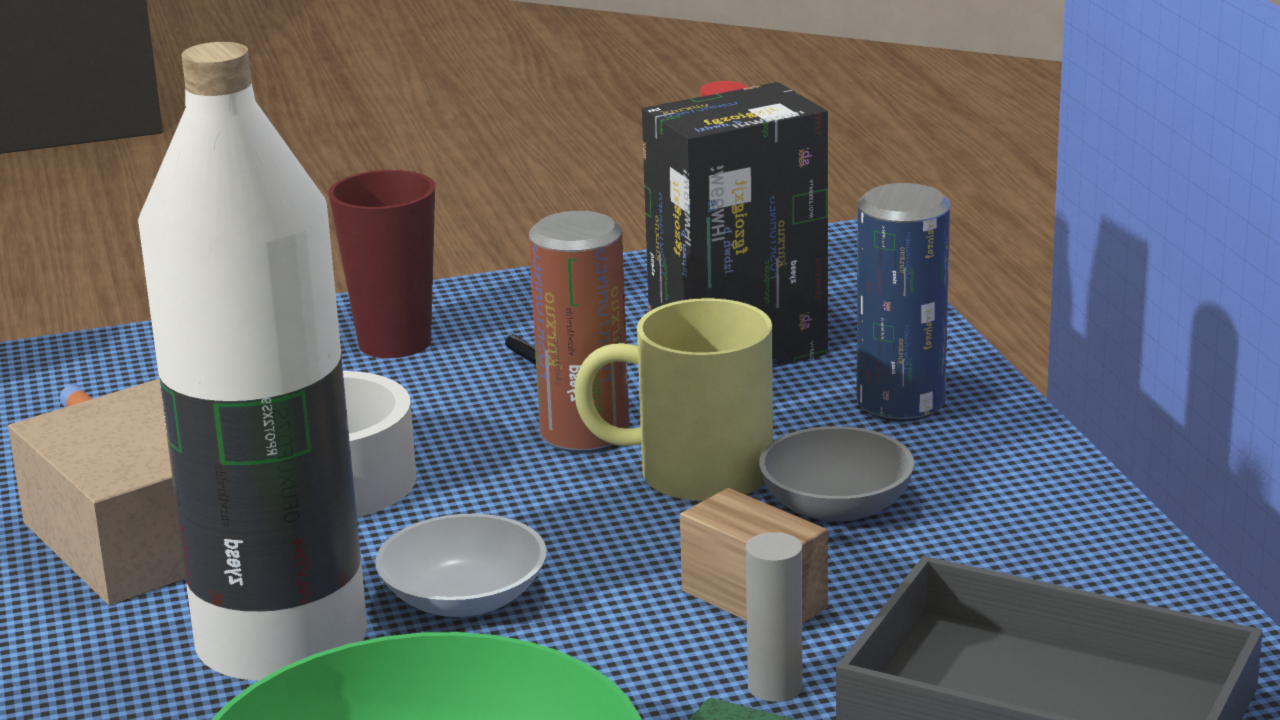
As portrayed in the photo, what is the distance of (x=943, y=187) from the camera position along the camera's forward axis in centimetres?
400.6

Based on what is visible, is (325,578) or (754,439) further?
(754,439)

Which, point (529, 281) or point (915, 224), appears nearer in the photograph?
point (915, 224)

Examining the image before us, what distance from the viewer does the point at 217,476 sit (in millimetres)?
1136

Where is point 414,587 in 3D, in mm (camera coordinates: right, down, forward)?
(-118, 119, 1250)

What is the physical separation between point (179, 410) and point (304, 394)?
0.198ft

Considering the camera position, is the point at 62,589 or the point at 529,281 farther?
the point at 529,281

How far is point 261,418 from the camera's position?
112.2 centimetres

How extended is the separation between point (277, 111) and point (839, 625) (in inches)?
133.76

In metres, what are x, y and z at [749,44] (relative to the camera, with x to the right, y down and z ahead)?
(0.217, -0.626, 4.735)

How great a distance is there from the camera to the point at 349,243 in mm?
1483

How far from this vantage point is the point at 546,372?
1374 mm

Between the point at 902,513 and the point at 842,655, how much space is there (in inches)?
5.86

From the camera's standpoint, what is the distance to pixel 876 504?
128.6 centimetres

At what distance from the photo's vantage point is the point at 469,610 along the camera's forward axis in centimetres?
121.0

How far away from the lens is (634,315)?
1.565 metres

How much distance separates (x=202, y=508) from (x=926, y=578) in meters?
0.362

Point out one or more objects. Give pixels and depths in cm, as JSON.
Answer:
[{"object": "bowl", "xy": [461, 563], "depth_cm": 127.1}]
